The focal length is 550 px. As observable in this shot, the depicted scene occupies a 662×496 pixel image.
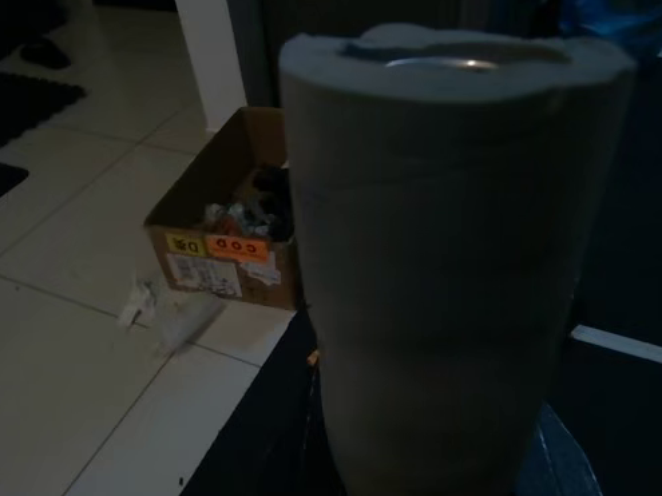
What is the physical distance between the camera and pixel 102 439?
951mm

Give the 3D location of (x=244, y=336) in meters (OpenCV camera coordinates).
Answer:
(-0.169, 0.173, 1.085)

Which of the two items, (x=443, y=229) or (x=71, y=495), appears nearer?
(x=443, y=229)

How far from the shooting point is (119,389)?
1022 mm

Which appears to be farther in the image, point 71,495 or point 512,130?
point 71,495

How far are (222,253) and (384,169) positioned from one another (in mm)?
1034

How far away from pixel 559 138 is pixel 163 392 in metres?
1.048

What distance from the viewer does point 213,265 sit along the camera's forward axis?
109.8cm

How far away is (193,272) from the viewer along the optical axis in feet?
3.715

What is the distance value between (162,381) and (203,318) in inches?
5.98

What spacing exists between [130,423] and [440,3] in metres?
1.018

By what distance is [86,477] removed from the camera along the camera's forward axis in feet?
2.966

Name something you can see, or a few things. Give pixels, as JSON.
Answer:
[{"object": "padded grey handle", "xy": [450, 272]}]

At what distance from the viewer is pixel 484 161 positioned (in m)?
0.049

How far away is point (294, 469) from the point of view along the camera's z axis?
0.221 ft

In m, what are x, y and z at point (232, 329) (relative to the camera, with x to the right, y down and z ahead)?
(-0.195, 0.162, 1.099)

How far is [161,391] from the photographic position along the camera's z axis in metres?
1.011
